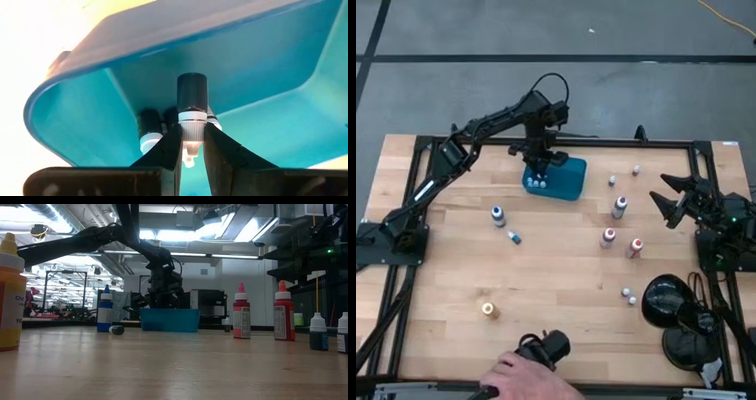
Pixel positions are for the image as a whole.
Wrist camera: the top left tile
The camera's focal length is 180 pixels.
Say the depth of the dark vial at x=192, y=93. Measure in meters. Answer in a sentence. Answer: Measured from the camera, the dark vial at x=192, y=93 is 0.107 meters away.
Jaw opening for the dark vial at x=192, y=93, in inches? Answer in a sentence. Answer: To fit around the dark vial at x=192, y=93, the fingers should spread 0.8 inches.
